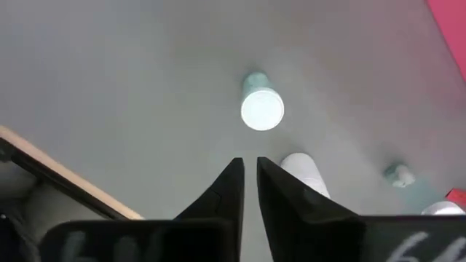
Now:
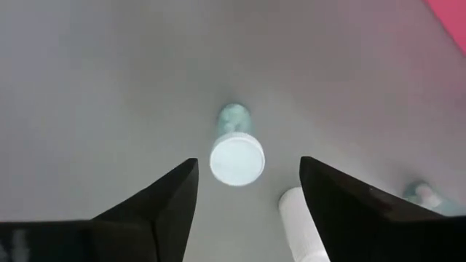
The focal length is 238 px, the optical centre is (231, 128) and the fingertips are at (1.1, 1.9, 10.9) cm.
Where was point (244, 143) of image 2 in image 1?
[270, 95]
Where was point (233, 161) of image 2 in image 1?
[258, 110]
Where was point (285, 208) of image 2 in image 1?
[289, 164]
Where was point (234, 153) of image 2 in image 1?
[261, 102]
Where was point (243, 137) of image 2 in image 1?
[269, 91]
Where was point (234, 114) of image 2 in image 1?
[258, 80]
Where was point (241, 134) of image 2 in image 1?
[267, 88]
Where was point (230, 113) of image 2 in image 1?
[254, 79]
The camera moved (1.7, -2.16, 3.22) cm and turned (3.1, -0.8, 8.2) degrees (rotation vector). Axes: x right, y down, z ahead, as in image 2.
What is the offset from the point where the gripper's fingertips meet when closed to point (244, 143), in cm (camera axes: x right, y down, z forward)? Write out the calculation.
Match in image 1: (270, 95)
Lens distortion: small
With the camera's turn undone = (270, 95) rotated by (-3.1, 0.8, -8.2) degrees = (269, 103)
Shift in y = 103 - 143 = -40 px
Pixels from centre = 103 - 128 = -25 px
Depth = (focal length * move down - pixels from centre * move ahead) / shift = (238 * (-2.16) - (-25) * 3.22) / (-40) = (-514.08 - (-80.5)) / (-40) = -433.58 / (-40) = 10.8 cm
Right of the camera = (x - centre x) * depth / focal length = (244 - 231) * 10.8 / 238 = 0.6 cm
Down from the camera = (y - centre y) * depth / focal length = (143 - 128) * 10.8 / 238 = 0.7 cm
From the fingertips = (right, down, depth) - fingertips = (0.6, 0.7, 10.8) - (1.1, 1.9, 10.9) = (-0.5, -1.2, -0.1) cm
Would the fingertips close on that exact spot? maybe
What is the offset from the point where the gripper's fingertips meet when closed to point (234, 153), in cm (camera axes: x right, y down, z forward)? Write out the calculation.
Match in image 1: (261, 102)
Lens distortion: small
With the camera's turn undone = (261, 102) rotated by (-3.1, 0.8, -8.2) degrees = (261, 111)
Shift in y = 111 - 153 = -42 px
Pixels from centre = 111 - 128 = -17 px
Depth = (focal length * move down - pixels from centre * move ahead) / shift = (238 * (-2.16) - (-17) * 3.22) / (-42) = (-514.08 - (-54.74)) / (-42) = -459.34 / (-42) = 10.9 cm
Right of the camera = (x - centre x) * depth / focal length = (234 - 231) * 10.9 / 238 = 0.1 cm
Down from the camera = (y - centre y) * depth / focal length = (153 - 128) * 10.9 / 238 = 1.1 cm
From the fingertips = (right, down, depth) - fingertips = (0.1, 1.1, 10.9) - (1.1, 1.9, 10.9) = (-1.0, -0.8, 0.0) cm
Would the fingertips close on that exact spot? yes
